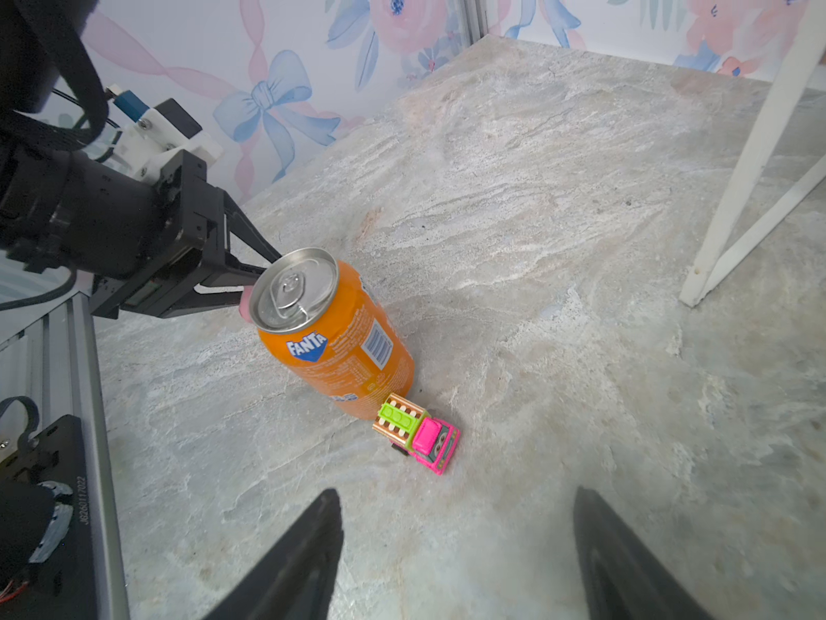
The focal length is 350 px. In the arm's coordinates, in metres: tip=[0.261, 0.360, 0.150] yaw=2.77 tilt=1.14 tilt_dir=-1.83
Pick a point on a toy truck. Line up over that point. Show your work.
Toy truck: pixel (420, 435)
Where the gripper would land: (505, 553)
Gap right in the picture: about -0.045 m
Gap up in the picture: about 0.058 m
Picture right, in the arm's axes = (cos(yaw), sin(yaw)) = (cos(2.77), sin(2.77)) = (-0.932, 0.363)
Picture up, in the arm's axes = (-sin(yaw), cos(yaw)) = (-0.363, -0.932)
Move = gap right * picture right + gap up * picture up = -0.045 * (-0.932, 0.363) + 0.058 * (-0.363, -0.932) = (0.021, -0.070) m
New position = tip + move = (0.261, 0.360) + (0.021, -0.070) = (0.282, 0.290) m
Length of the move = sqrt(0.021^2 + (-0.070)^2) = 0.073 m
Lined up before moving (within 0.02 m)? 0.073 >= 0.02, so no
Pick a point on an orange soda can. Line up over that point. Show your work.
Orange soda can: pixel (324, 328)
Where the gripper would land: (505, 553)
Gap right in the picture: about -0.074 m
Gap up in the picture: about 0.085 m
Picture right, in the arm's axes = (cos(yaw), sin(yaw)) = (cos(2.77), sin(2.77)) = (-0.932, 0.363)
Picture up, in the arm's axes = (-sin(yaw), cos(yaw)) = (-0.363, -0.932)
Move = gap right * picture right + gap up * picture up = -0.074 * (-0.932, 0.363) + 0.085 * (-0.363, -0.932) = (0.038, -0.106) m
New position = tip + move = (0.261, 0.360) + (0.038, -0.106) = (0.299, 0.254) m
Length of the move = sqrt(0.038^2 + (-0.106)^2) = 0.113 m
Lined up before moving (within 0.02 m)? 0.113 >= 0.02, so no
